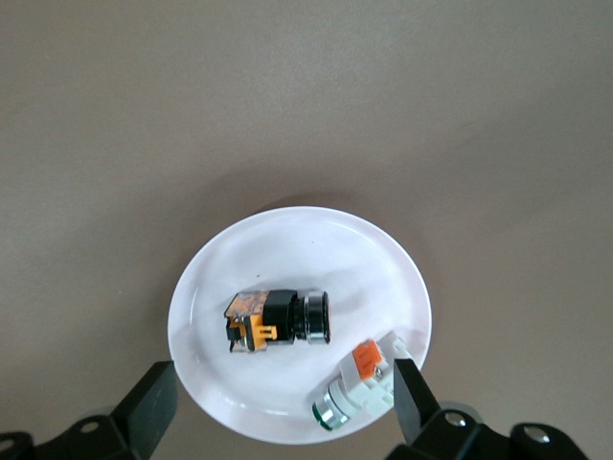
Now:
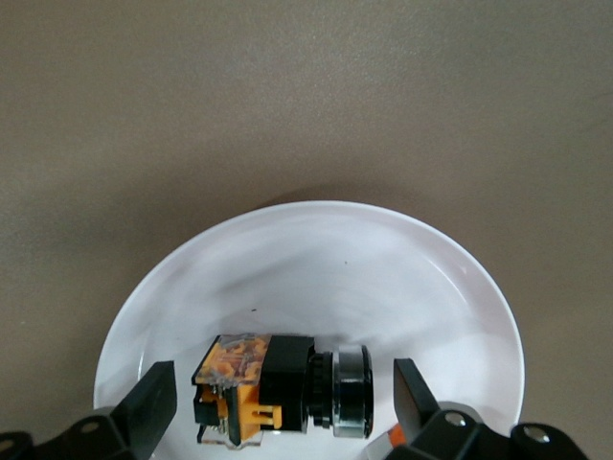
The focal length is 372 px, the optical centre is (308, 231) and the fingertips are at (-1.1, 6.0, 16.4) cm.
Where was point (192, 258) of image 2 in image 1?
[218, 246]
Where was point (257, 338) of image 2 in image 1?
[261, 293]
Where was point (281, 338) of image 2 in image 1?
[275, 292]
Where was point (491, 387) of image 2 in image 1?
[415, 317]
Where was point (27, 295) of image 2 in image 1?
[122, 276]
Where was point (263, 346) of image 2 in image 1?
[264, 296]
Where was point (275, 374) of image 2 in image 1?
[271, 309]
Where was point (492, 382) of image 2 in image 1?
[415, 313]
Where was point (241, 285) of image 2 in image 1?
[250, 260]
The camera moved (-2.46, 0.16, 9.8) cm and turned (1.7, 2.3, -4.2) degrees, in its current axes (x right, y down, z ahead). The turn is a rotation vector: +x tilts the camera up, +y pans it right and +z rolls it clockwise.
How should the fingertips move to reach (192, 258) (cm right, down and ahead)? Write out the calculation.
Same point in image 1: (218, 246)
Lens distortion: small
Corrected for the turn = (218, 246) rotated by (-1.7, -2.3, 4.2) degrees = (201, 250)
Parallax in x = 201 − 192 = 9 px, too small to triangulate
Depth by eye ≈ 14.9 cm
Right of the camera = (x − centre x) × depth / focal length = (192 − 308) × 14.9 / 372 = -4.6 cm
Down from the camera = (y − centre y) × depth / focal length = (258 − 231) × 14.9 / 372 = 1.1 cm
Offset = (right, down, depth) − fingertips = (-4.6, 1.1, 14.9) − (-1.1, 6.0, 16.4) = (-3.5, -4.9, -1.5) cm
Would closing now pinch that exact spot? no
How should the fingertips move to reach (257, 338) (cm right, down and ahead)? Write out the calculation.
Same point in image 1: (261, 293)
Lens distortion: small
Corrected for the turn = (261, 293) rotated by (-1.7, -2.3, 4.2) degrees = (241, 301)
Parallax in y = 301 − 338 = -37 px
Pixels from centre = 301 − 231 = 70 px
Depth = (focal length × move down − pixels from centre × move ahead) / parallax = (372 × 0.16 − 70 × 9.8) / (-37) = (59.52 − 686) / (-37) = -626.48 / (-37) = 16.9 cm
Right of the camera = (x − centre x) × depth / focal length = (257 − 308) × 16.9 / 372 = -2.3 cm
Down from the camera = (y − centre y) × depth / focal length = (338 − 231) × 16.9 / 372 = 4.9 cm
Offset = (right, down, depth) − fingertips = (-2.3, 4.9, 16.9) − (-1.1, 6.0, 16.4) = (-1.2, -1.1, 0.5) cm
Would closing now pinch that exact spot? maybe
